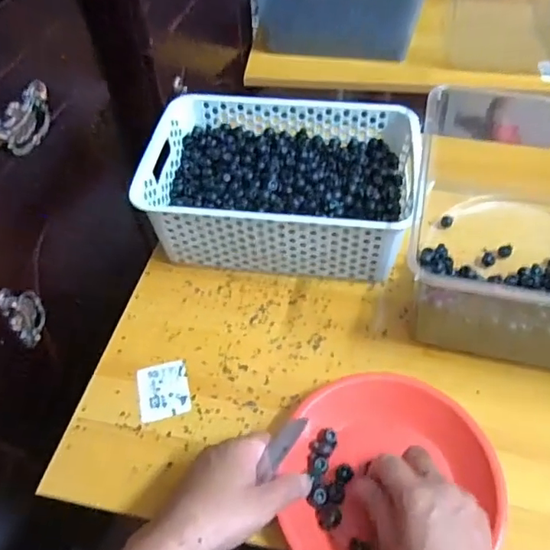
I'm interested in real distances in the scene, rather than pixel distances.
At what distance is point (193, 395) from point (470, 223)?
39.3cm

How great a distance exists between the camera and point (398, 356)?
555mm

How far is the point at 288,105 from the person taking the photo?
667 mm

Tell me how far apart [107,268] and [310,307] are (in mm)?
272

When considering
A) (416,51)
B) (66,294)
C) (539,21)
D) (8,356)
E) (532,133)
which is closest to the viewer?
(8,356)

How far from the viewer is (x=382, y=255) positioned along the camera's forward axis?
22.03 inches

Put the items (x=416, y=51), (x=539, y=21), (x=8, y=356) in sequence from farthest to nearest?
(x=539, y=21) > (x=416, y=51) > (x=8, y=356)

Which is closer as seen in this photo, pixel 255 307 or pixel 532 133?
pixel 255 307

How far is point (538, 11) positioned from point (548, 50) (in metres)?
0.078

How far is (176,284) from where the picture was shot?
628mm

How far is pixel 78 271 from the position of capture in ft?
2.080

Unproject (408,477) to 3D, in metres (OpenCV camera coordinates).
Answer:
(0.104, 0.158, 0.411)

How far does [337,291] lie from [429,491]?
26.7 centimetres

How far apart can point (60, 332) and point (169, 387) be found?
0.177 meters

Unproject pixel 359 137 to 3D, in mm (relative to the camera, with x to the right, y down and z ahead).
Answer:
(109, -177, 669)

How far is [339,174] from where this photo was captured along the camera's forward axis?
0.619 metres

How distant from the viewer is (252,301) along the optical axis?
1.993 ft

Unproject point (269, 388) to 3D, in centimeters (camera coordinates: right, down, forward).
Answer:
(-0.5, 11.6, 54.1)

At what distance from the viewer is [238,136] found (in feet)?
2.214

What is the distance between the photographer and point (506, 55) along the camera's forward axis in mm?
1096

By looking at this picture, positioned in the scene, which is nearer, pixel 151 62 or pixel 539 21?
pixel 151 62

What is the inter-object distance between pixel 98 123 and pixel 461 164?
45.4 centimetres

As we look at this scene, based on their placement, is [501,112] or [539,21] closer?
[539,21]
